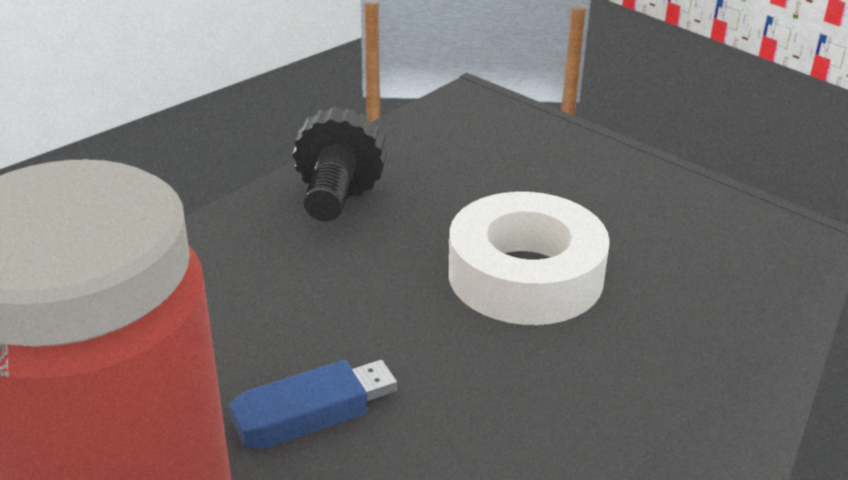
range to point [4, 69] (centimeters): 286.9
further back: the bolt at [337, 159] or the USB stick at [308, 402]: bolt
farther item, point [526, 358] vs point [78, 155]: point [78, 155]
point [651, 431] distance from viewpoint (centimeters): 33.7
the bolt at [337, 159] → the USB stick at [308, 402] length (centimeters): 12.3
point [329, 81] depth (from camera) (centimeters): 346.3
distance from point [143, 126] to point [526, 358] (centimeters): 299.9
